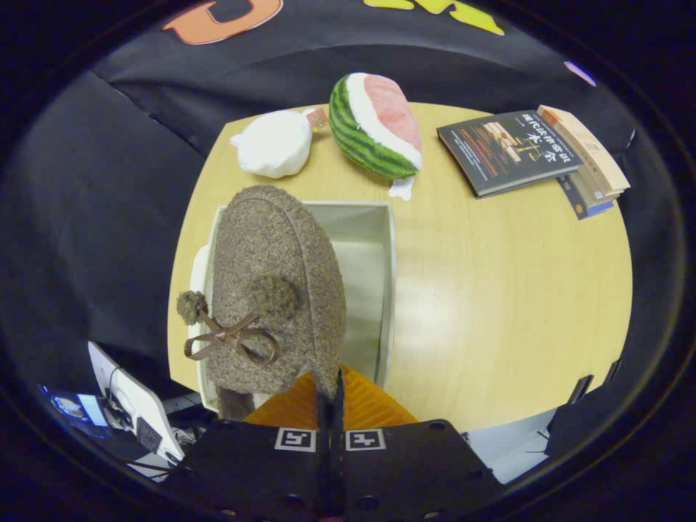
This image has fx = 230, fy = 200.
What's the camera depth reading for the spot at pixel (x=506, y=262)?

about 32.8 cm

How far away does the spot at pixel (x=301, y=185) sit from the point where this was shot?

about 41.4 cm

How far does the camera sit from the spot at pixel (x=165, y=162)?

about 57.7 cm

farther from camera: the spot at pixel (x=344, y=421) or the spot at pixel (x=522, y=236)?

the spot at pixel (x=522, y=236)

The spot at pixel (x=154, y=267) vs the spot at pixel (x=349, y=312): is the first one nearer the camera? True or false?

false

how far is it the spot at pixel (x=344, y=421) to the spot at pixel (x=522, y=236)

about 42.6 cm

